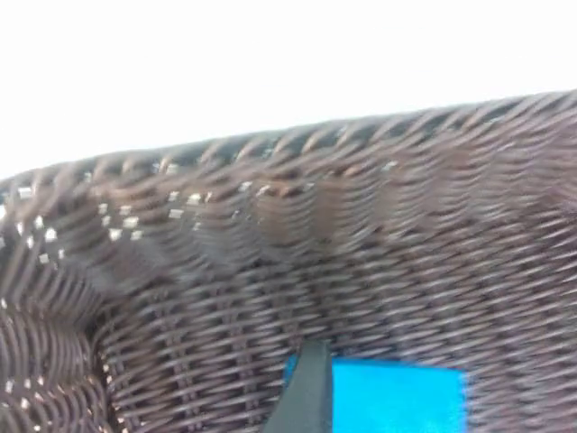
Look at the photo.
Checking: how far is the spot at 155,331 from my camera right now? (in metres)
0.214 meters
Give me the depth of the spot at 210,338. (in metres)
0.217 meters
What distance separates the spot at 44,13 from the spot at 210,338? (in metres)
0.161 meters
As seen in the photo, which lies farther from the camera: the spot at 44,13 or the spot at 61,345?
the spot at 44,13
I'd like to know which is nearer the camera: the blue cube at 397,397 or the spot at 221,66.
the blue cube at 397,397
Pick the farther one: the spot at 47,173 or the spot at 562,172.
the spot at 562,172
